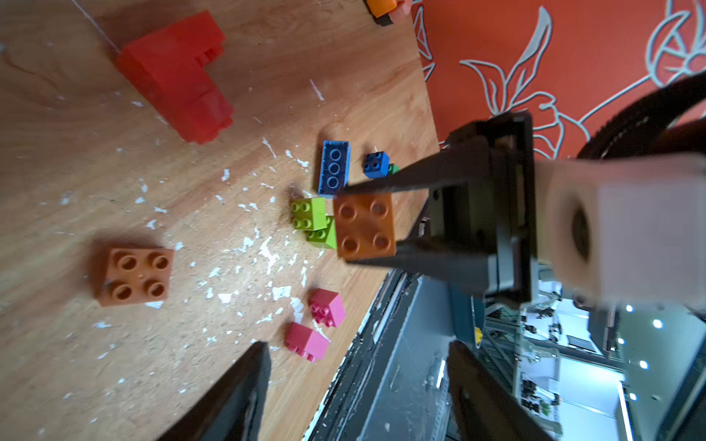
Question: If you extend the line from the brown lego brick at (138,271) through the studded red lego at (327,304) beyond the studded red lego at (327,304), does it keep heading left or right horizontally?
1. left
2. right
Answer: 2.

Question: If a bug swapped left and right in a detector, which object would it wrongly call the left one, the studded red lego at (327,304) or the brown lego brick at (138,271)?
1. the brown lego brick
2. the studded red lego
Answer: 2.

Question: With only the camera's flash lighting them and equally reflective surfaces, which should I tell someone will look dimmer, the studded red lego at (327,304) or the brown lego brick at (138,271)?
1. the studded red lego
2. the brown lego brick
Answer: 1.

